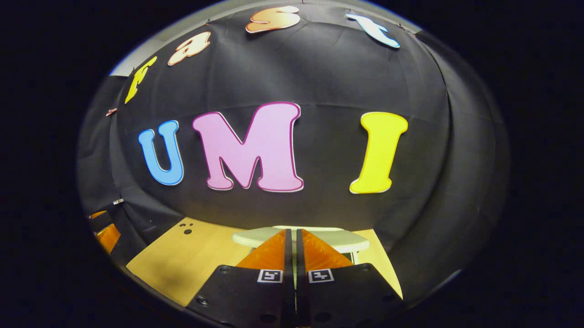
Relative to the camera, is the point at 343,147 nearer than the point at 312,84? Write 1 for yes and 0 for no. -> 0
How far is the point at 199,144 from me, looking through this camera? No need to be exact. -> 407 millimetres.
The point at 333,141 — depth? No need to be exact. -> 379 millimetres.
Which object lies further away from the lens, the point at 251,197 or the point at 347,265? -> The point at 251,197.
